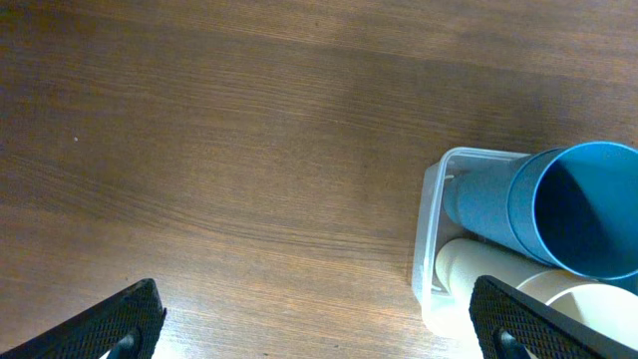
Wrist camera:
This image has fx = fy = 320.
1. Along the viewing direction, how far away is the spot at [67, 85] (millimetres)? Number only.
437
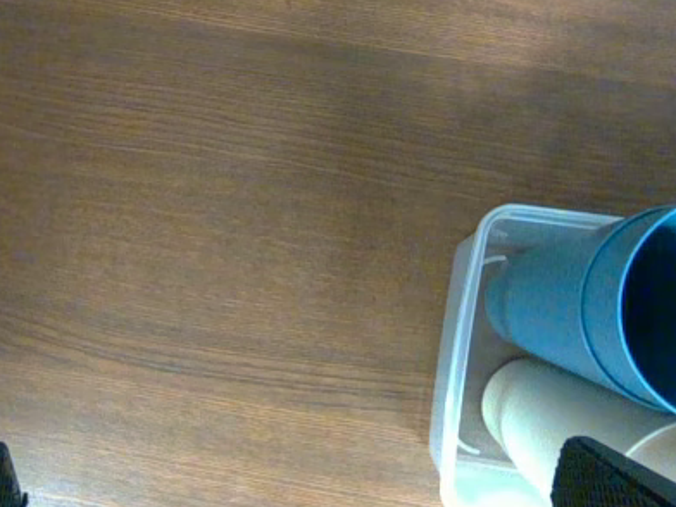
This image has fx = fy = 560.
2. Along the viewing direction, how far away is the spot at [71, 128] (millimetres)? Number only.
419
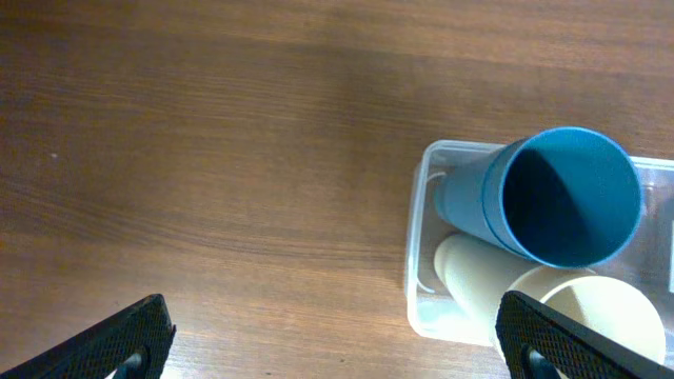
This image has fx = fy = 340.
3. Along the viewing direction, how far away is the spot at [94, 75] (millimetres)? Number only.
431
